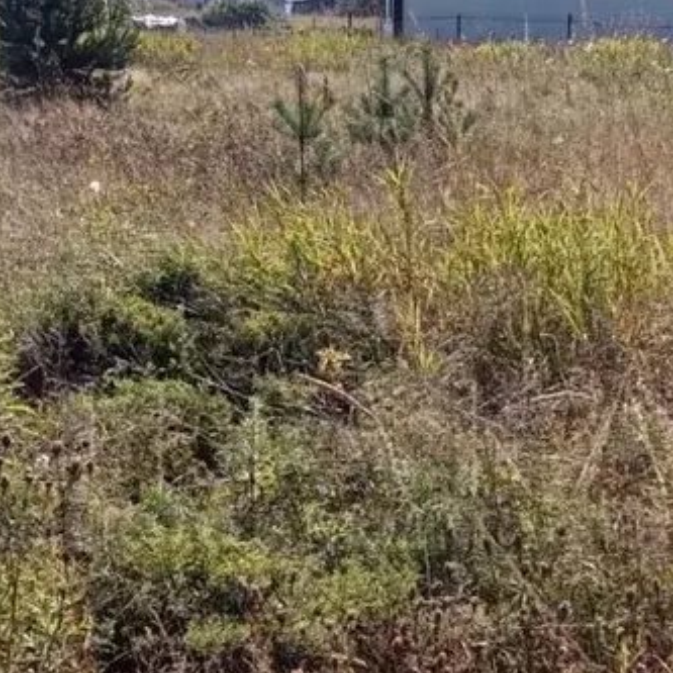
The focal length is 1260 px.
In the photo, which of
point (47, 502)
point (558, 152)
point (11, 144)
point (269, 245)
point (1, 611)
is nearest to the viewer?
point (1, 611)

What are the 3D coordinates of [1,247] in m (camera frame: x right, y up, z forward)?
(-1.45, 0.38, 5.48)

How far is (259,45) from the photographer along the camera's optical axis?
1847 cm

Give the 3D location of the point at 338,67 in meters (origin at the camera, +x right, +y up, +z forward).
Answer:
(0.01, 3.02, 14.79)

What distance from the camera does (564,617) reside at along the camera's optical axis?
2.87 m

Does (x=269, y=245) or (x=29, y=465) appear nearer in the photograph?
(x=29, y=465)

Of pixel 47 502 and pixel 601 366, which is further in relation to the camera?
pixel 601 366

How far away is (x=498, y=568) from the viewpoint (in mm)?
2988

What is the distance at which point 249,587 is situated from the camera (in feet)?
9.36

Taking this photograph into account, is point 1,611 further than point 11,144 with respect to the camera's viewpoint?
No

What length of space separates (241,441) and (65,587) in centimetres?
125

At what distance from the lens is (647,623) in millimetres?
2876

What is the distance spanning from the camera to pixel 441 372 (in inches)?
167

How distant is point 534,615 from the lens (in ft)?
9.34

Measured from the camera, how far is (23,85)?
11.2 m

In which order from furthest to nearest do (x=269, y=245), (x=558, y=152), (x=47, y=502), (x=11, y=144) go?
(x=11, y=144), (x=558, y=152), (x=269, y=245), (x=47, y=502)

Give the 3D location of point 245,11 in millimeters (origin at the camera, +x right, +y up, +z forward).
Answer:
(-2152, 7559, 30599)

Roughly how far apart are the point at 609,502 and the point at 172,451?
129cm

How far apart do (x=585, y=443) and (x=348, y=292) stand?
1455 mm

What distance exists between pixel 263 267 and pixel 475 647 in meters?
2.59

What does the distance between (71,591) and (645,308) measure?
2.59m

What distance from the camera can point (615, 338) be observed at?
4.38 metres

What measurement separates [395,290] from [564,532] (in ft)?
6.19
